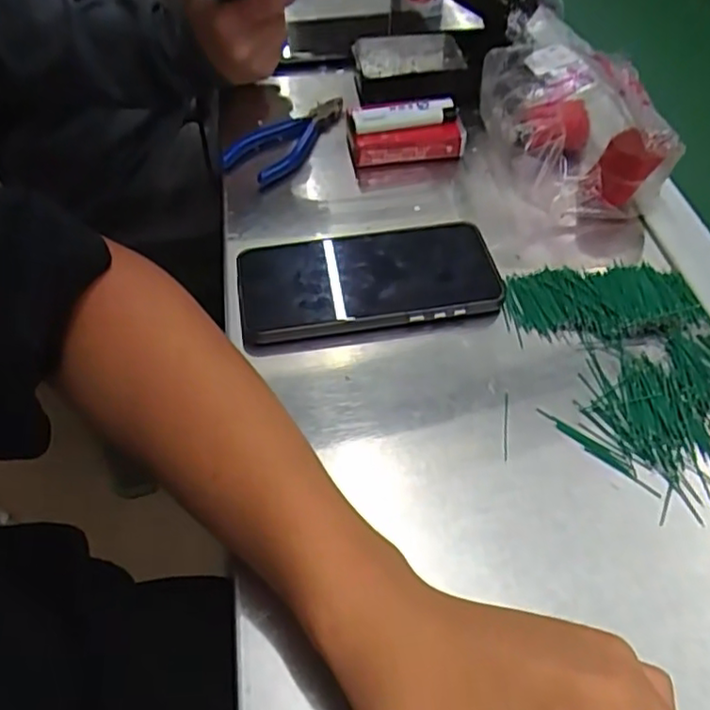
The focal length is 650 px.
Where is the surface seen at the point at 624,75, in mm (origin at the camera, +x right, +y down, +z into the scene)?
(197, -204, 476)

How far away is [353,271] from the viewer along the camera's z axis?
0.42 metres

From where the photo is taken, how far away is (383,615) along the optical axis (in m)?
0.23

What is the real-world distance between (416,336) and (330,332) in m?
0.05

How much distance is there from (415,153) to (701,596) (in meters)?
0.35

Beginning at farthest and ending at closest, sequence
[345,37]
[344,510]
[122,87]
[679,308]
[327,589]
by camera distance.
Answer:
1. [345,37]
2. [122,87]
3. [679,308]
4. [344,510]
5. [327,589]

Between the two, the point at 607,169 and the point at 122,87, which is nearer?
the point at 607,169

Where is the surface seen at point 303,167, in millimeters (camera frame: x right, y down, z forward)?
(-41, -149, 515)

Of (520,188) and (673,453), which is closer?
(673,453)

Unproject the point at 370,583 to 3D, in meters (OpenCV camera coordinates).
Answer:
(0.006, 0.086, 0.242)

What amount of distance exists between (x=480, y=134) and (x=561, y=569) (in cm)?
36.6

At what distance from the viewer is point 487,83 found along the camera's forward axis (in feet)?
1.68

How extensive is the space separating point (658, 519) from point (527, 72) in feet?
1.06

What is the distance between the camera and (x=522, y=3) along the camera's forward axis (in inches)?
20.59

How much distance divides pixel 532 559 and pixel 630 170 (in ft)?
0.94

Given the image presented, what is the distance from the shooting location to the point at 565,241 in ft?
1.60

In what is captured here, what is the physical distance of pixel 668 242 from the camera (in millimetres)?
474

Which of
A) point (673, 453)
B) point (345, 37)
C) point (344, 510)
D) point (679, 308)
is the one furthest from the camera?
point (345, 37)

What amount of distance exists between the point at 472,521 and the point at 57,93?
0.54 metres

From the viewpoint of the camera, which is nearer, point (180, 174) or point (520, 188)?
point (520, 188)

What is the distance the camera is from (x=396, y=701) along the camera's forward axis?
21.0 cm

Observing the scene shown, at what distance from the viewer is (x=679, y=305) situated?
0.40m

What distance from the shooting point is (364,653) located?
221 millimetres
